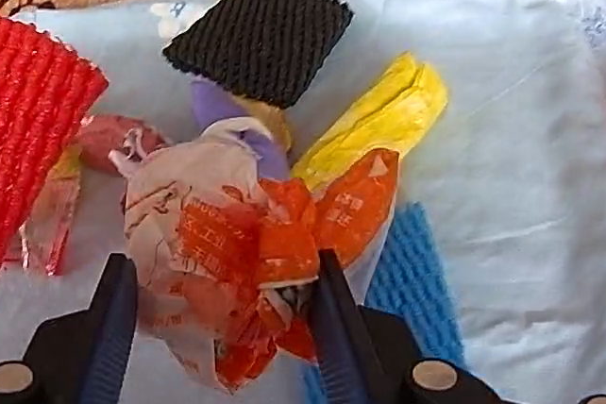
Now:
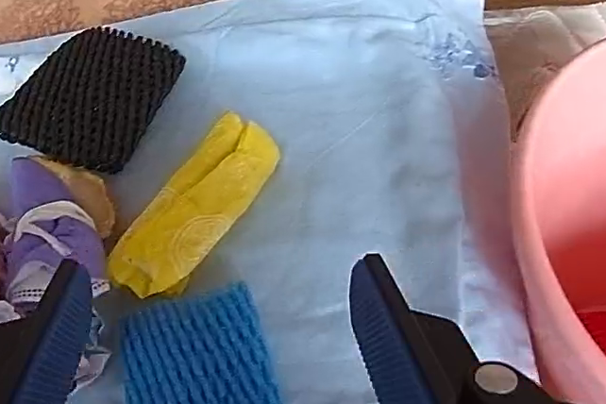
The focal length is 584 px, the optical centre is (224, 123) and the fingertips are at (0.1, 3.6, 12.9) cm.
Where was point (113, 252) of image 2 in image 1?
[294, 168]
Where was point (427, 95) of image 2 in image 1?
[582, 57]
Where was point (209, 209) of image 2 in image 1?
[387, 136]
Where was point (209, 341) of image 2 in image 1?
[385, 255]
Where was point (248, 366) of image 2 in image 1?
[423, 279]
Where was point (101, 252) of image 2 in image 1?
[284, 166]
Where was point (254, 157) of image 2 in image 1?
[429, 94]
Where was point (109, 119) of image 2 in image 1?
[284, 57]
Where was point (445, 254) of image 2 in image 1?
[602, 192]
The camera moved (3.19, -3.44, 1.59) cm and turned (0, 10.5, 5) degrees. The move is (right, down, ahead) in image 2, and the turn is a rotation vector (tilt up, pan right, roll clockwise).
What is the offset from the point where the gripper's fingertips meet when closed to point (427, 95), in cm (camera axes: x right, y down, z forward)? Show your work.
In image 1: (582, 57)
Lens distortion: too large to triangulate
Depth by eye: about 27.6 cm
Right of the camera: about 10.0 cm
Down from the camera: about -1.4 cm
Offset = (right, down, depth) - fingertips = (10.0, -1.4, 27.6) - (0.1, 3.6, 12.9) = (9.9, -5.0, 14.7) cm
Between the fingers? no
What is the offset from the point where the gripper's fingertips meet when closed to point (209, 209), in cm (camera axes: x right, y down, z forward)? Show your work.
In image 1: (387, 136)
Lens distortion: small
Corrected for the turn = (387, 136) rotated by (0, -10.5, -5) degrees = (277, 126)
Parallax in y = 126 - 209 = -83 px
Pixels from centre = 126 - 123 = 3 px
Depth = (focal length * move down - pixels from centre * move ahead) / parallax = (584 * (-3.44) - 3 * 1.59) / (-83) = (-2008.96 - 4.77) / (-83) = -2013.73 / (-83) = 24.3 cm
Right of the camera = (x - centre x) * depth / focal length = (209 - 224) * 24.3 / 584 = -0.6 cm
Down from the camera = (y - centre y) * depth / focal length = (209 - 123) * 24.3 / 584 = 3.6 cm
Offset = (right, down, depth) - fingertips = (-0.6, 3.6, 24.3) - (0.1, 3.6, 12.9) = (-0.7, 0.0, 11.4) cm
Between the fingers? no
